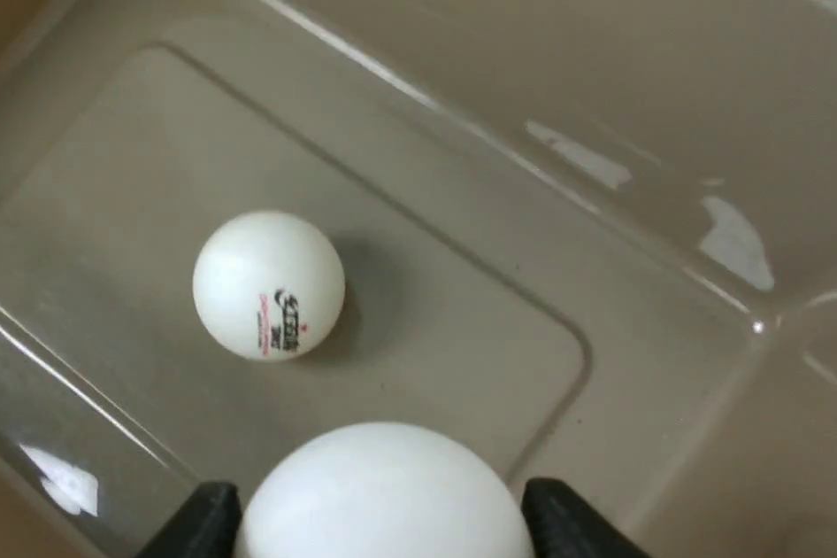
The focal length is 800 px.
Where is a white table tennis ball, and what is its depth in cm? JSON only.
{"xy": [384, 546], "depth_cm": 8.3}
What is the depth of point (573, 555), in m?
0.092
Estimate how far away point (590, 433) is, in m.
0.212
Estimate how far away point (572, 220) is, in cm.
22.5
